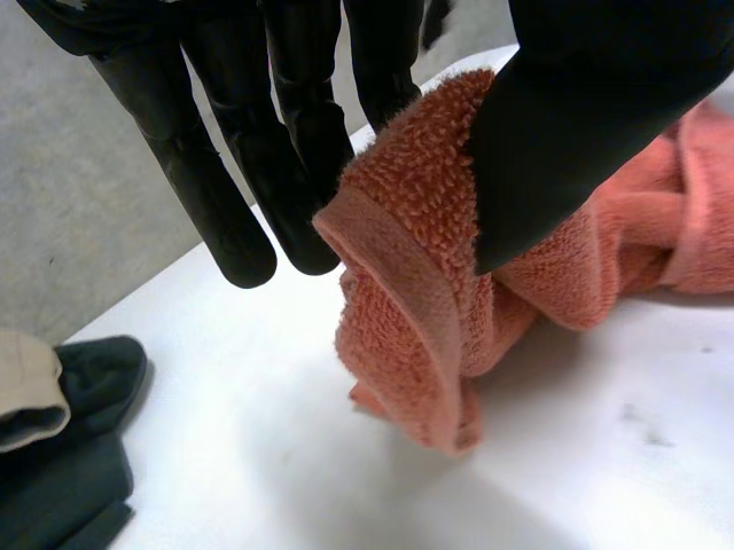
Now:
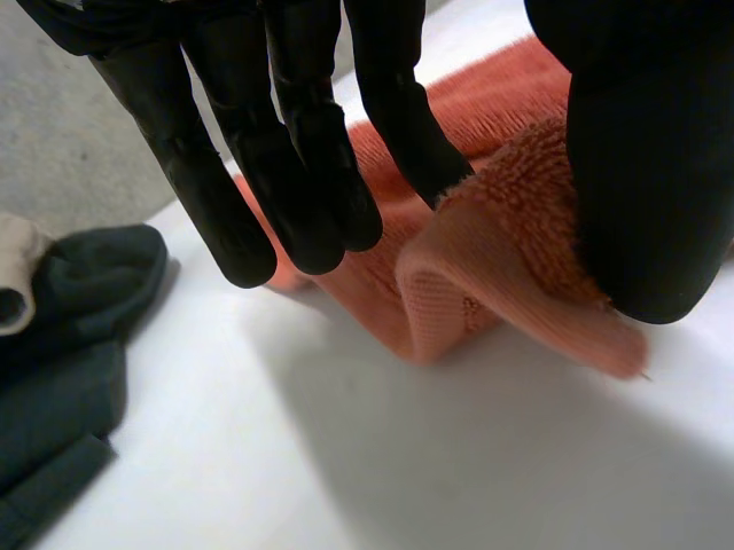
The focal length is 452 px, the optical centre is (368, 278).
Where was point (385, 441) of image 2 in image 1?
[304, 485]
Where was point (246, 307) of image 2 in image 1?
[214, 404]
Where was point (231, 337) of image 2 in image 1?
[206, 426]
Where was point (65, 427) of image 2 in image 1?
[97, 496]
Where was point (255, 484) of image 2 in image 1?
[235, 515]
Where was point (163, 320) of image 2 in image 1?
[149, 413]
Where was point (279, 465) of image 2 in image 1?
[247, 504]
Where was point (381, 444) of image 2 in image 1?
[302, 486]
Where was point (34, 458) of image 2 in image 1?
[79, 518]
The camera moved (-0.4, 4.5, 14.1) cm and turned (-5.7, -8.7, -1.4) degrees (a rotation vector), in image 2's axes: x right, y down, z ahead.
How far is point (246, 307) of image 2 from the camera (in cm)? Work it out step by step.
Same point in image 1: (214, 404)
Lens distortion: small
Without the rotation = (214, 404) rotated by (5.7, 8.7, 1.4) degrees = (288, 350)
Parallax in y = 350 - 307 = 43 px
Pixels from centre = 350 - 278 = 72 px
Depth = (focal length * move down - pixels from centre * move ahead) / parallax = (452 * 4.5 - 72 * 14.1) / 43 = (2034 - 1015.2) / 43 = 1018.8 / 43 = 23.7 cm
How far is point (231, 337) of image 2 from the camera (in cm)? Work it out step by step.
Same point in image 1: (206, 426)
Lens distortion: small
Without the rotation = (206, 426) rotated by (5.7, 8.7, 1.4) degrees = (280, 370)
Parallax in x = 280 - 231 = 49 px
Pixels from centre = 280 - 368 = -88 px
Depth = (focal length * move right - pixels from centre * move ahead) / parallax = (452 * (-0.4) - (-88) * 14.1) / 49 = (-180.8 - (-1240.8)) / 49 = 1060 / 49 = 21.6 cm
